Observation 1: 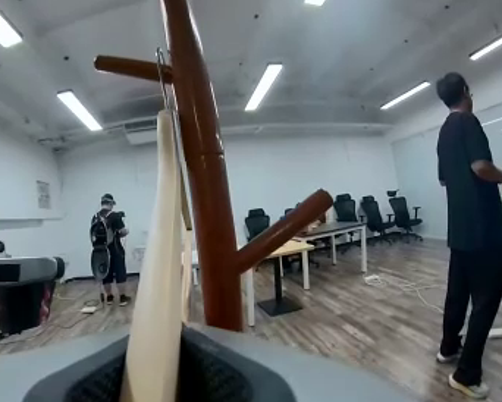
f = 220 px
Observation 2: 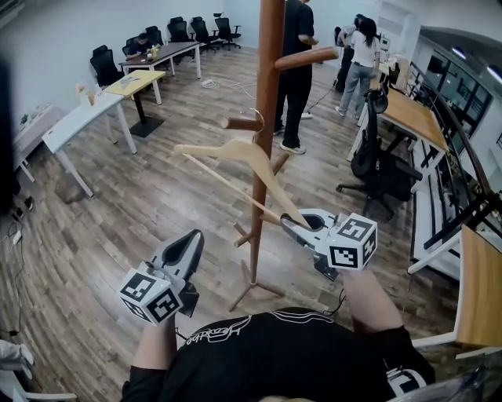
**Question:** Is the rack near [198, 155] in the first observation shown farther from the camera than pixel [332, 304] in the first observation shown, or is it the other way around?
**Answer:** Pixel [332, 304] in the first observation shown.

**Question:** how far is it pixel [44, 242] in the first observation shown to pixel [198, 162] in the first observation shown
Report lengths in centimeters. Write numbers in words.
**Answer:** Four hundred fifty-three centimetres.

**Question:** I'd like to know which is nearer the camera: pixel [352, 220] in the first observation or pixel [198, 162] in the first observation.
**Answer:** Pixel [198, 162] in the first observation.

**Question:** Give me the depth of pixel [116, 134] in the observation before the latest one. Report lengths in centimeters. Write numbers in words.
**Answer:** Three hundred eighty-three centimetres.

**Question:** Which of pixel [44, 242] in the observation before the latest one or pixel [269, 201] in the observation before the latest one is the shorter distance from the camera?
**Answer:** Pixel [44, 242] in the observation before the latest one.

